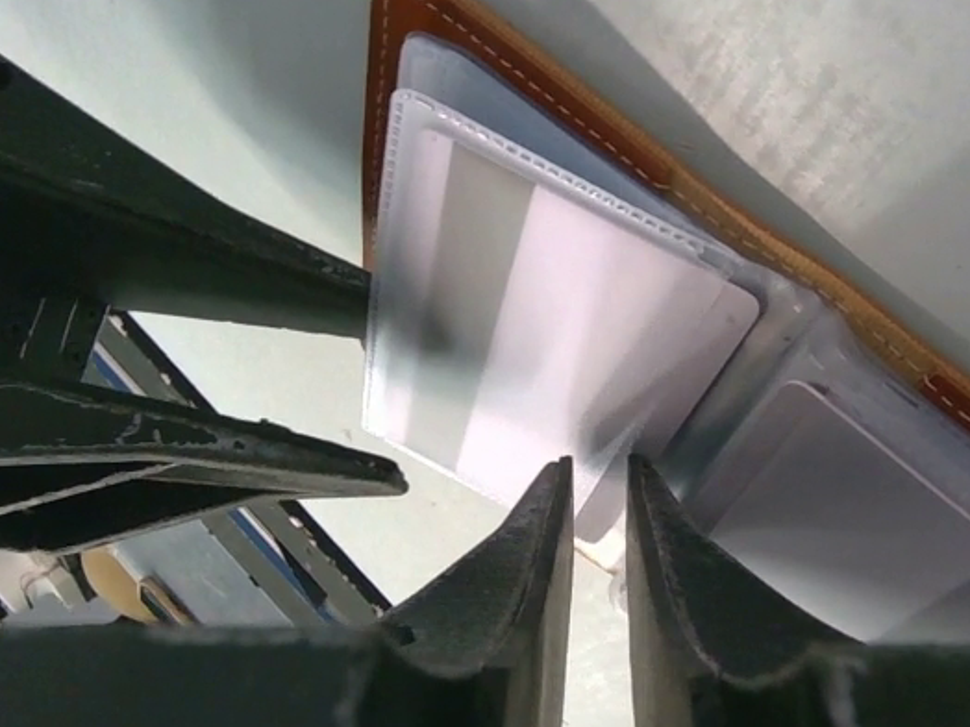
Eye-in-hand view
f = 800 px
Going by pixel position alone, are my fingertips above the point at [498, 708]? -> yes
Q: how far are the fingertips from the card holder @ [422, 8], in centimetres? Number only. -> 8.4
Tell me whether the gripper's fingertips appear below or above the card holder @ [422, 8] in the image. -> below
